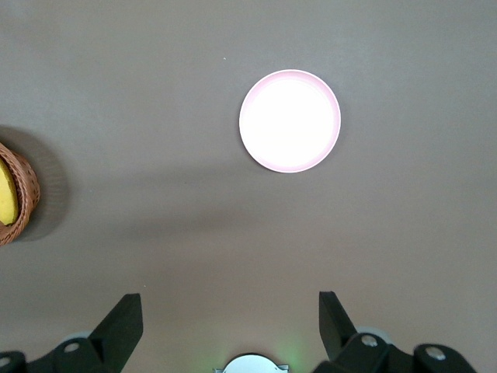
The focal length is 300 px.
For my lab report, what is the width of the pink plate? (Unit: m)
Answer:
0.20
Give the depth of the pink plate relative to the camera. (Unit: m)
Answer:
0.59
